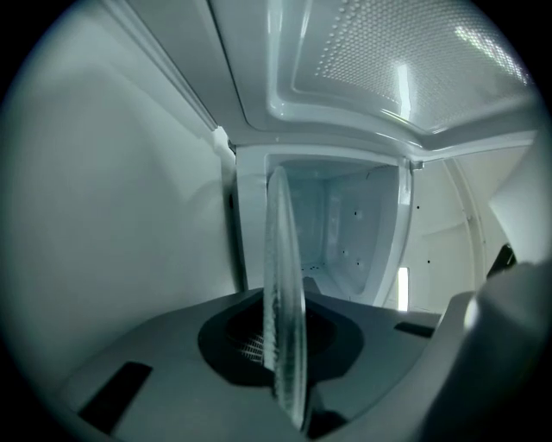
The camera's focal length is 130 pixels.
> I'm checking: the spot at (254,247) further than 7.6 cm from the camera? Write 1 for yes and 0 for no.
1
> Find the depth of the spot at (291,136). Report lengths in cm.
I'd estimate 9.7 cm.
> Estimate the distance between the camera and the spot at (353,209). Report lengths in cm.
That's 27.0 cm.
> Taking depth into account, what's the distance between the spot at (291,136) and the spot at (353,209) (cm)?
approx 24.2 cm
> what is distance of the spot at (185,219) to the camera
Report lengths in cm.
Somewhere near 7.6 cm.
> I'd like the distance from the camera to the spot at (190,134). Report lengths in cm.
Approximately 7.2 cm.
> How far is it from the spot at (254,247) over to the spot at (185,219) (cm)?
Somewhere around 7.7 cm.
